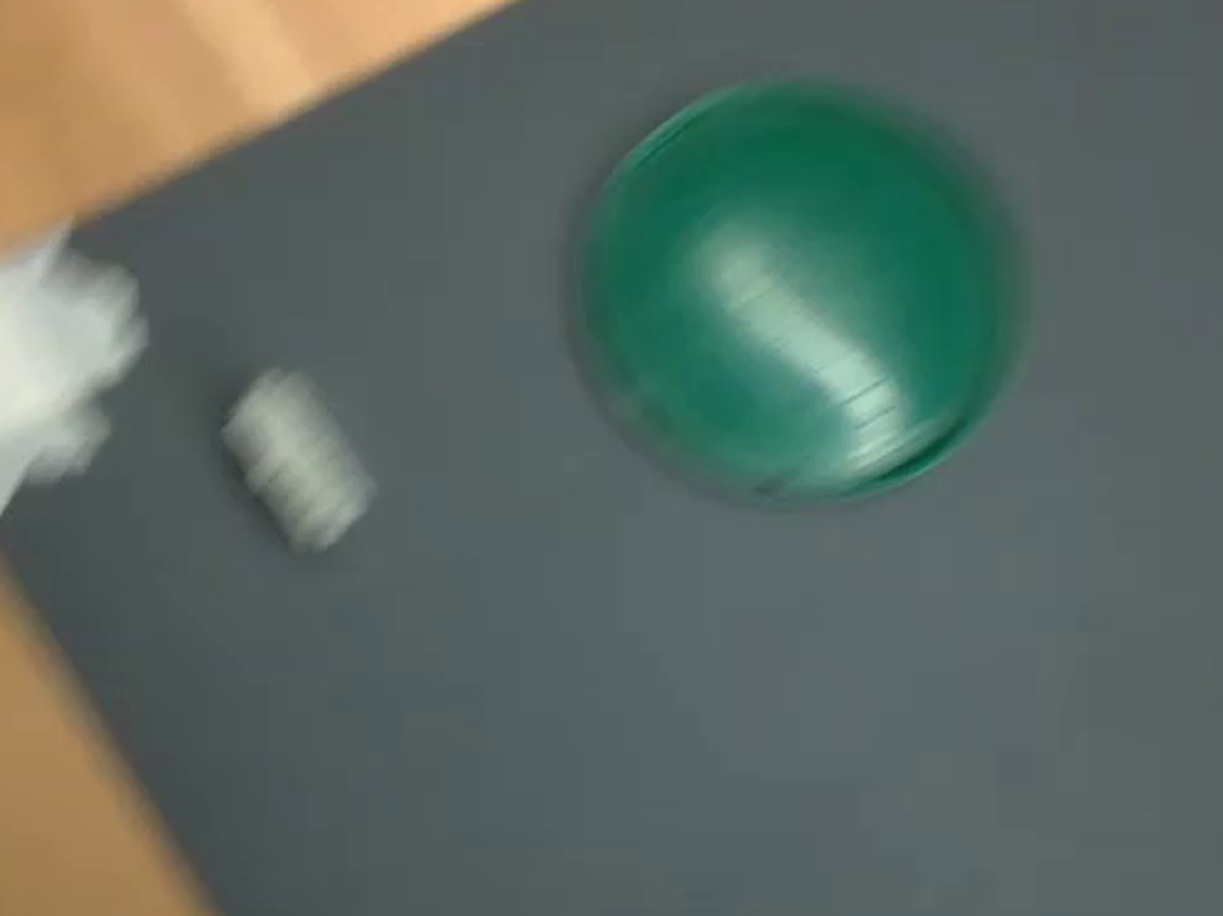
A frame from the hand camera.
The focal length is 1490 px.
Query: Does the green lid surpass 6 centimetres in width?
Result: Yes
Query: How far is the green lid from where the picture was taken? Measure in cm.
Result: About 30.5 centimetres from the camera.
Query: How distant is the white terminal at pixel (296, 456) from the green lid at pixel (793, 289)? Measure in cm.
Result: 10.5 centimetres or so.
